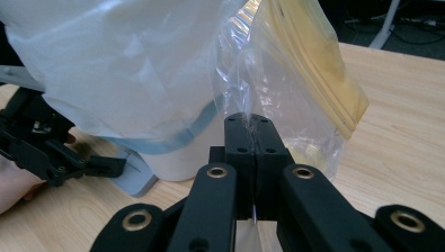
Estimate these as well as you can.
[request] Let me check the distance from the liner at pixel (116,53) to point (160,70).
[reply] ~2.8 centimeters
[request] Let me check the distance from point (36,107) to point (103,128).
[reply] ~10.0 centimeters
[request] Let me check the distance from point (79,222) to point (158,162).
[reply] ~11.8 centimeters
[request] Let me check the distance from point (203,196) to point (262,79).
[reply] ~9.4 centimeters
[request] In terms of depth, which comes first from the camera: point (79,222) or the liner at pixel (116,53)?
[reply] the liner at pixel (116,53)
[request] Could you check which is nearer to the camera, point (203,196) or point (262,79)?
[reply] point (203,196)
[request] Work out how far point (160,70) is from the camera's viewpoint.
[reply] ~15.9 centimeters
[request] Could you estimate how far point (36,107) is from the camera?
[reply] ~24.5 centimeters
